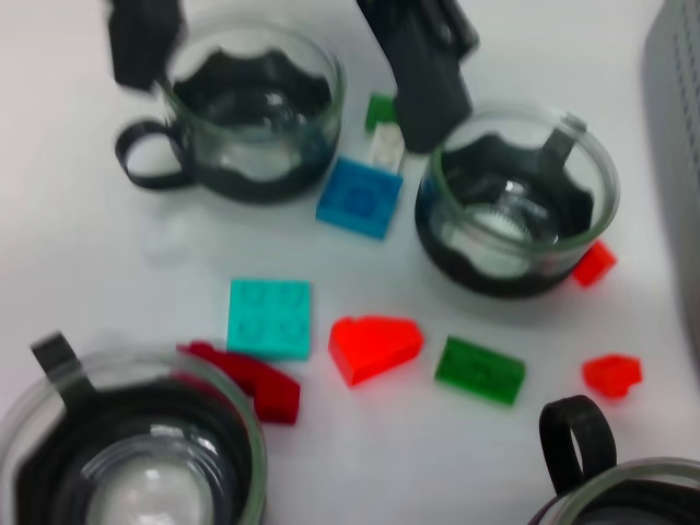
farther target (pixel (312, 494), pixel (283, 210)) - pixel (283, 210)
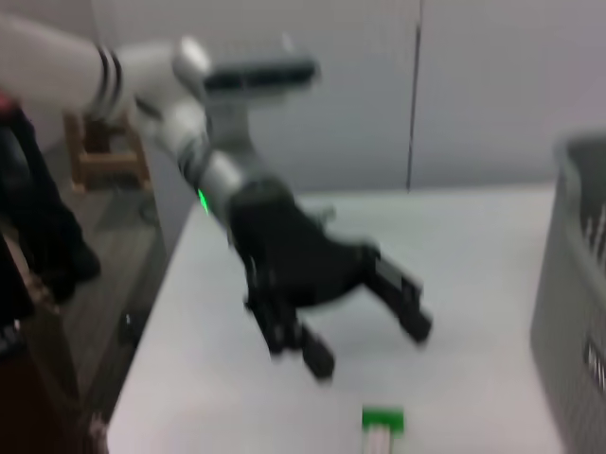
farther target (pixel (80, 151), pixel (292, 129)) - pixel (80, 151)
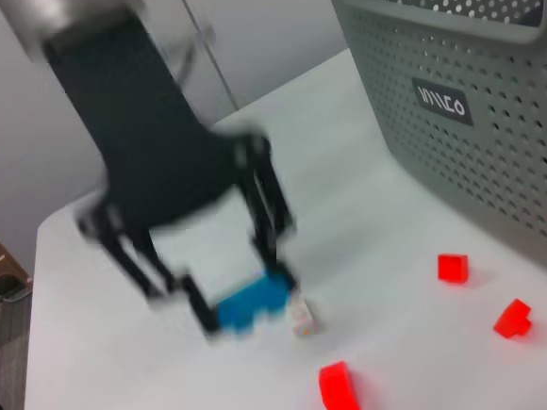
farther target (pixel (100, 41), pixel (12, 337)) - pixel (12, 337)
